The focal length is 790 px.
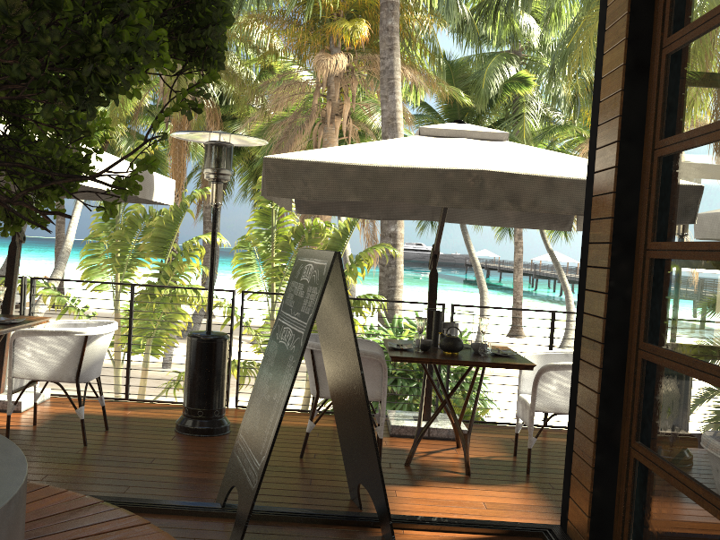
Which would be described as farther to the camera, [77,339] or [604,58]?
[77,339]

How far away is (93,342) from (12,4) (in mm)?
4449

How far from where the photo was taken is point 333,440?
227 inches

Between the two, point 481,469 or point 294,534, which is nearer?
point 294,534

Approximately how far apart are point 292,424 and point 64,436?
169cm

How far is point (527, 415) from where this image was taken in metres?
5.28

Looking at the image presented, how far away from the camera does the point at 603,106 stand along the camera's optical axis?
3932 mm

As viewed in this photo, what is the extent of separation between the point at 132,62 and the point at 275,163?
3001mm

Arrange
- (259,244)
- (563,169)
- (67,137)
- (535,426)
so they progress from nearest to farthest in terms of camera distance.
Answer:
1. (67,137)
2. (563,169)
3. (535,426)
4. (259,244)

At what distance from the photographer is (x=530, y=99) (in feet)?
109

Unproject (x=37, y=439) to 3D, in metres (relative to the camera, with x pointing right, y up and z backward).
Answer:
(-2.15, -1.13, -5.25)

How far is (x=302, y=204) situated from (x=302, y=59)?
52.1 ft

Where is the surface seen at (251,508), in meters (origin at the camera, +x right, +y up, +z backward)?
(-0.49, -1.06, -3.53)

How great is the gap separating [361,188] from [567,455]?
1.77 m

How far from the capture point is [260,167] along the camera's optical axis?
3248 cm

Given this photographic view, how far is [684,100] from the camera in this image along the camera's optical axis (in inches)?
131

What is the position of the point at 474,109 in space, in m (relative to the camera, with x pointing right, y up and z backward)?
(4.73, 6.65, -33.10)

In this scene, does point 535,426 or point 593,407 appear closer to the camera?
point 593,407

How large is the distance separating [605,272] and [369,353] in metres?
1.85

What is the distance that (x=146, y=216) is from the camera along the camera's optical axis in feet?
37.4

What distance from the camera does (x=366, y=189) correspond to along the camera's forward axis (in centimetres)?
429

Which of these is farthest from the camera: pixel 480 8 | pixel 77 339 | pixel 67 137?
pixel 480 8

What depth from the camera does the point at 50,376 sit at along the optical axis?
5137 mm
